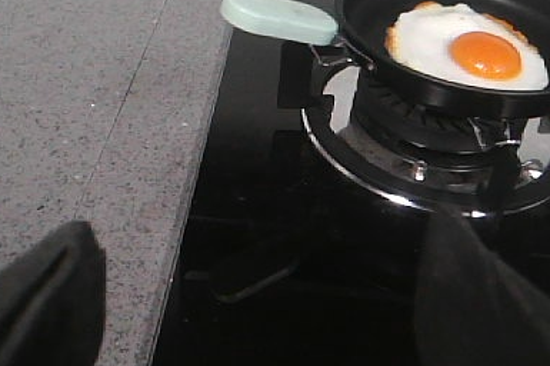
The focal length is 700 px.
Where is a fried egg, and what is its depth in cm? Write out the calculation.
Pixel: (453, 43)
Edges: (395, 25), (544, 67)
Span in the image = sqrt((544 - 395)^2 + (67 - 25)^2) = 155 px
Real span: about 9.0 cm
Depth = focal length * real span / span in the image = 700 * 9.0 / 155 = 40.6 cm
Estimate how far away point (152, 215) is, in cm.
39.0
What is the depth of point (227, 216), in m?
0.388
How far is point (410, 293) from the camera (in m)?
0.348
